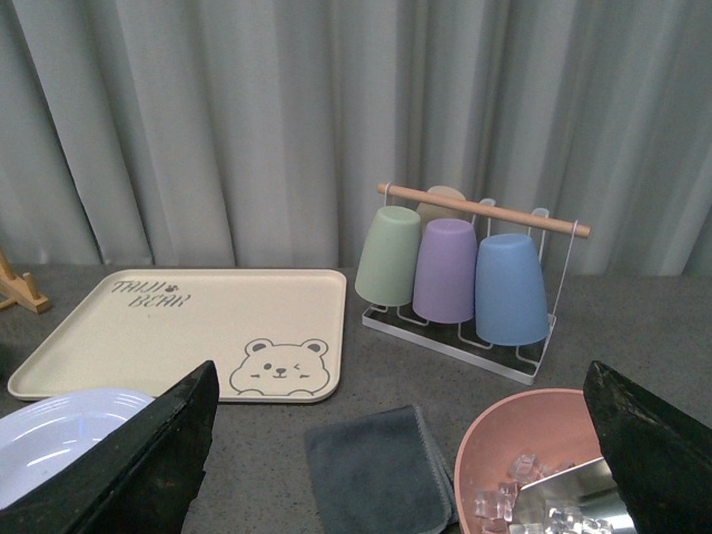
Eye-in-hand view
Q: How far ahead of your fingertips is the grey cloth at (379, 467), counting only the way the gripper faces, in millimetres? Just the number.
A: 187
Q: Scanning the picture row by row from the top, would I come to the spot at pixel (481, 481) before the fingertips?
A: no
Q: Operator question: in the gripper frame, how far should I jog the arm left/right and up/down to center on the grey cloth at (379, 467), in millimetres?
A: 13 right, then 291 down
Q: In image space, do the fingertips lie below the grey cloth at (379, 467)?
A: no
